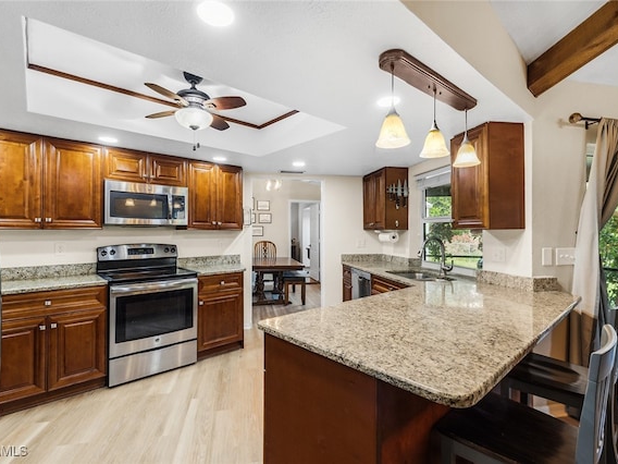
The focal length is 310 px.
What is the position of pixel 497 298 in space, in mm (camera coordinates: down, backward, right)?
(411, -1920, 1154)

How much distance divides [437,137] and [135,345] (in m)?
2.85

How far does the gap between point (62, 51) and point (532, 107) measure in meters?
3.02

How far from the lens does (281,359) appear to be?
1.23 metres

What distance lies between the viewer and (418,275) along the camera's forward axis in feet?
10.8

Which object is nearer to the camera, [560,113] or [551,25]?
[551,25]

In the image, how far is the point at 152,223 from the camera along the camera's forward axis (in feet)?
9.89

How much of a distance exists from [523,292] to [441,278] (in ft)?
2.40

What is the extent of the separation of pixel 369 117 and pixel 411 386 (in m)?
1.80

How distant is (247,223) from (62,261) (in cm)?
193

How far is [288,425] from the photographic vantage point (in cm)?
117

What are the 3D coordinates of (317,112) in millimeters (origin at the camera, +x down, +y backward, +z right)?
(-804, -2081, 52)

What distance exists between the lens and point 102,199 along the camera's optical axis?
109 inches

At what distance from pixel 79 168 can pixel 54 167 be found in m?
0.17

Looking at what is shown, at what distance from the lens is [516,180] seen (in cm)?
219

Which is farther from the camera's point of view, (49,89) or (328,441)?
(49,89)

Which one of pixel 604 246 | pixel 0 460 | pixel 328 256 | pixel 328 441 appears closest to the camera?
pixel 328 441

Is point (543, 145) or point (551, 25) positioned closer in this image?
point (551, 25)

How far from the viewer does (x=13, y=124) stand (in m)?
2.24

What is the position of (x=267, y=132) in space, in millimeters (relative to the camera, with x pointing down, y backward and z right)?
(-1024, -3155, -435)

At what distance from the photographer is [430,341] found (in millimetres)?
1140

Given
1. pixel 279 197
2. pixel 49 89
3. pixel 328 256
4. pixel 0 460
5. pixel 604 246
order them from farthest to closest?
pixel 279 197 → pixel 328 256 → pixel 604 246 → pixel 49 89 → pixel 0 460

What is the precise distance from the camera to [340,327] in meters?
1.29
